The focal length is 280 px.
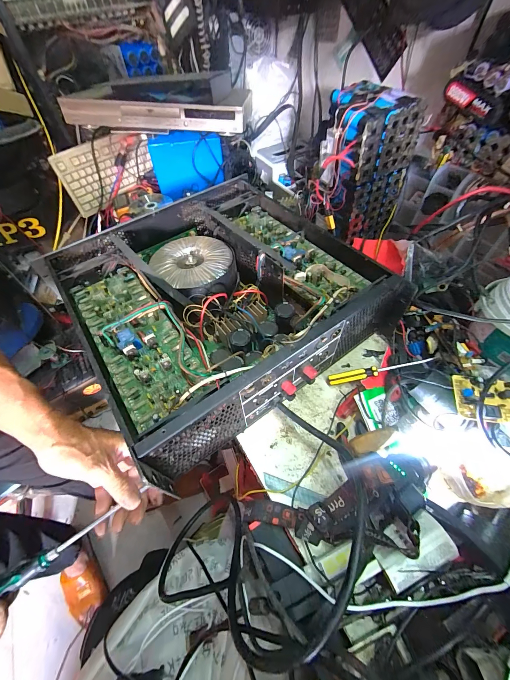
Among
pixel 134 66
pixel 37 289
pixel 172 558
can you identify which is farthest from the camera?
pixel 37 289

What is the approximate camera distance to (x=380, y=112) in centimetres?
40.9

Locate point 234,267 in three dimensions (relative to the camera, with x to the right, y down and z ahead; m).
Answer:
(-0.039, -0.136, 0.519)

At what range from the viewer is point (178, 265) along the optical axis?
20.50 inches

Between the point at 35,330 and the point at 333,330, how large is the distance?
96.1 centimetres

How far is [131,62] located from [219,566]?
4.130ft

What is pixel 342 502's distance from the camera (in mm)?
335

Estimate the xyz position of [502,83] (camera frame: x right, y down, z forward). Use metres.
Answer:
(0.340, -0.351, 0.381)

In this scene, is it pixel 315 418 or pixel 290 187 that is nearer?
pixel 315 418

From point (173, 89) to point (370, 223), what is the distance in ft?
1.685

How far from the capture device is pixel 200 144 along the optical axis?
2.324ft

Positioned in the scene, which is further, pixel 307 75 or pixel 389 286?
pixel 307 75

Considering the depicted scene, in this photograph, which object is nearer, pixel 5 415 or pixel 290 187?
pixel 5 415

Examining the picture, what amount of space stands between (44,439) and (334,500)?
0.350m

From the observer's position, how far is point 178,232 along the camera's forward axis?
2.076 ft

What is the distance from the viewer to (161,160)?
0.742 m

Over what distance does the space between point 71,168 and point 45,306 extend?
1.764 ft

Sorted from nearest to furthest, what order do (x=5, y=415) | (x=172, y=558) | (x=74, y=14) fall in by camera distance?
(x=5, y=415)
(x=172, y=558)
(x=74, y=14)

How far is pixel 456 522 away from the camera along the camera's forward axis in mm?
300

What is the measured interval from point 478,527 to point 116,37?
1306 millimetres

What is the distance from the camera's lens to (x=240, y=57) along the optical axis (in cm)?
74.3

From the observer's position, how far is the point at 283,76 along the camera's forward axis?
74.1 centimetres

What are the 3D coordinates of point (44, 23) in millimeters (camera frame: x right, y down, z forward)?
(-521, -784, 687)
